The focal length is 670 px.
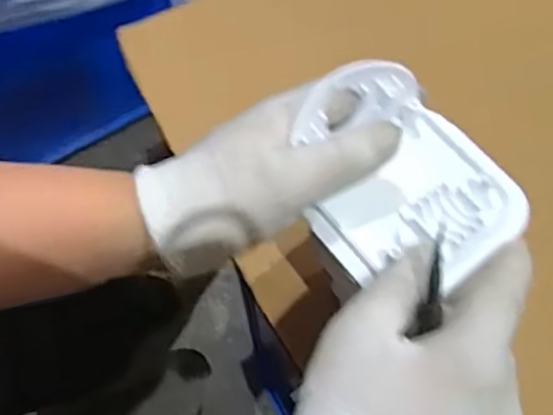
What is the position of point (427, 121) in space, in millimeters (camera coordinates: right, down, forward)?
(75, -42, 327)

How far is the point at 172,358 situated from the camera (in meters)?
0.79

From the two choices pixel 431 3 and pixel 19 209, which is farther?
pixel 431 3

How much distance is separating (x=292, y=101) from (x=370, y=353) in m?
0.12

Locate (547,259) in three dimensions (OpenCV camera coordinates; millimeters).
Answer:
(324, 62, 784)

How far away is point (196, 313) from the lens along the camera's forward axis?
0.81 metres

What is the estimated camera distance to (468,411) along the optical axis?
23.3 centimetres

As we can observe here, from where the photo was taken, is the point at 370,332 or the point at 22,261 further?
the point at 22,261

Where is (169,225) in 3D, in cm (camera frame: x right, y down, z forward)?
(-4.6, 0.8, 29.0)

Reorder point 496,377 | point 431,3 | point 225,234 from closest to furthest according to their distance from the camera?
point 496,377, point 225,234, point 431,3

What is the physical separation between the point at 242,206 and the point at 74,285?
9.0cm

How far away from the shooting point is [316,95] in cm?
30.7

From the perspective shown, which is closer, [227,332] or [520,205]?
[520,205]

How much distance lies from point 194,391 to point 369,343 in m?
0.57

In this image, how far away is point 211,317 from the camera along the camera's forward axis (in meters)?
0.81

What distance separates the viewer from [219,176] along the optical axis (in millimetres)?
294

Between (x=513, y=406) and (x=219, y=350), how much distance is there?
1.923ft

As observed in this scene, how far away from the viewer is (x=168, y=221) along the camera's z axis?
29.0 cm

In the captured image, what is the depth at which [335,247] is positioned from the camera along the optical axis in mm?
306

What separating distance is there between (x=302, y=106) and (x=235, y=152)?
37 millimetres

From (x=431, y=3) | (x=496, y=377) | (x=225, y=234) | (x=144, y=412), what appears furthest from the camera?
(x=144, y=412)

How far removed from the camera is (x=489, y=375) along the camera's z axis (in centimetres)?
23.4

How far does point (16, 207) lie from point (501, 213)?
0.22 m
